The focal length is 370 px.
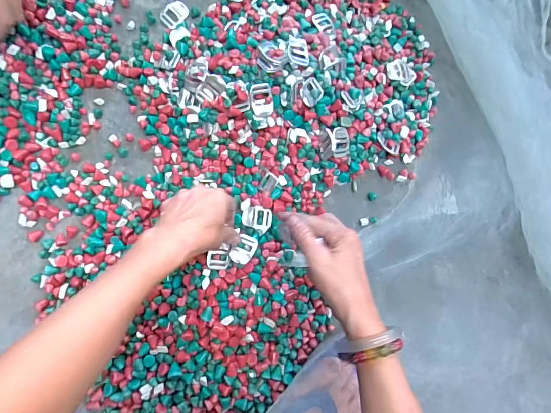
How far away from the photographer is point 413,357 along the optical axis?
19.34 inches

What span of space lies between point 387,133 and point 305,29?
17.2 cm

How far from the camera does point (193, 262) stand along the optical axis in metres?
0.456

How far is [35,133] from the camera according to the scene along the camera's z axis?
463 mm

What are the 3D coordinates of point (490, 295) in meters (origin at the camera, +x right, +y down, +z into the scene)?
(0.294, 0.122, 0.500)

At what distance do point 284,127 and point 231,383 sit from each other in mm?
329

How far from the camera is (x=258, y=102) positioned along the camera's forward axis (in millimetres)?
455

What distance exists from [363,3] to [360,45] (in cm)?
6.6

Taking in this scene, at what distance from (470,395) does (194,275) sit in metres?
0.397

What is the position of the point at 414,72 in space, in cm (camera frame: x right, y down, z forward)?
(19.3, -18.6, 50.6)

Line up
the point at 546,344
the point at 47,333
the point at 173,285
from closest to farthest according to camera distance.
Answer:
the point at 47,333, the point at 173,285, the point at 546,344

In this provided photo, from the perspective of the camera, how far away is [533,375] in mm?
507

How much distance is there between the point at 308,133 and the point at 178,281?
0.250 meters

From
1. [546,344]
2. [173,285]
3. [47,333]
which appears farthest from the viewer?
[546,344]

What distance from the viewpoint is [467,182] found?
0.488 metres

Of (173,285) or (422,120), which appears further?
(422,120)

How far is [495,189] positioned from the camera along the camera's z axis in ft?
1.565

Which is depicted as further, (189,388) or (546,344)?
(546,344)

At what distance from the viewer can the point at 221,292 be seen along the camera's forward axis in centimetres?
45.4

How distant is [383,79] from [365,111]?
0.163 ft

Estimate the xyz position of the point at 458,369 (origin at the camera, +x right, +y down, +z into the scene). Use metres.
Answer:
(0.244, 0.217, 0.486)

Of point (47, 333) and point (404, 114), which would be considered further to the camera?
point (404, 114)

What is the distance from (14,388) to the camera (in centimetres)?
23.4
